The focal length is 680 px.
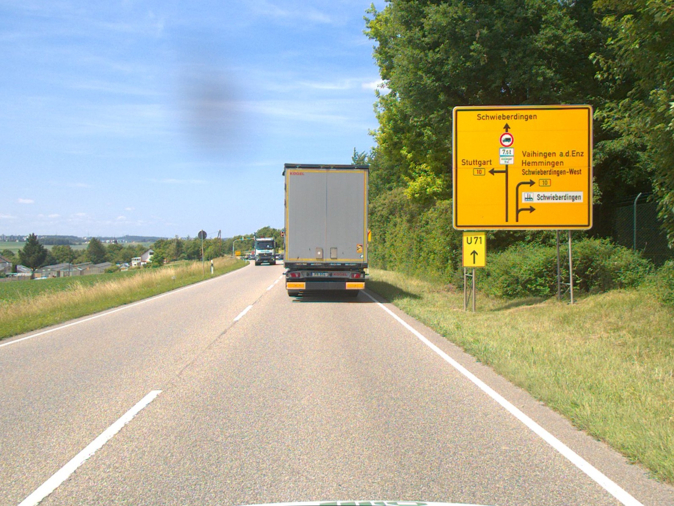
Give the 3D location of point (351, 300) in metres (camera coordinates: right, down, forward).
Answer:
(0.45, 1.41, 21.11)

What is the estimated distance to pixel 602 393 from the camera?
7.08 metres

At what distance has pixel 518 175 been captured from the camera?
1743 centimetres

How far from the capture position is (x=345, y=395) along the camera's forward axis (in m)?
7.26

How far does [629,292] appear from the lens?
54.8ft

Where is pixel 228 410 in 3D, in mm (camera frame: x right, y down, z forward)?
(-1065, 1468, 6668)

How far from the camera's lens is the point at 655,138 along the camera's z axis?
12.7 m

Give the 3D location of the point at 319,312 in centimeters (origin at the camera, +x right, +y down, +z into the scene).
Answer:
(-44, 143, 1714)

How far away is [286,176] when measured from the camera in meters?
19.4

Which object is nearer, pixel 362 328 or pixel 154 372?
pixel 154 372

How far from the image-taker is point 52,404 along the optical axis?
6997 mm

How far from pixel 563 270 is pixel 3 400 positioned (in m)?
15.7

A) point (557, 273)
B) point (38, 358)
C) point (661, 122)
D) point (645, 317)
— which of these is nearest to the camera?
point (38, 358)

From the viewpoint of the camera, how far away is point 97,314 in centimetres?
1860

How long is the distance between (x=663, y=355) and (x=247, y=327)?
24.9 ft

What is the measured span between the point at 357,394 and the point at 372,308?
36.9 ft

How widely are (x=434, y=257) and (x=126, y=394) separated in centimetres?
2611

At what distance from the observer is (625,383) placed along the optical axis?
7751 millimetres

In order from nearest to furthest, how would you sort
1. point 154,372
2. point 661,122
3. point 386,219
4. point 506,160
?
point 154,372 < point 661,122 < point 506,160 < point 386,219

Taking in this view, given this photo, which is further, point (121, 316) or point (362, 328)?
point (121, 316)

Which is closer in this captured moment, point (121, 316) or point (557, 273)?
point (121, 316)

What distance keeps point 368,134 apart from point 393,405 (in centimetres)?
3297

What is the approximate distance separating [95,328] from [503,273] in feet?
38.6
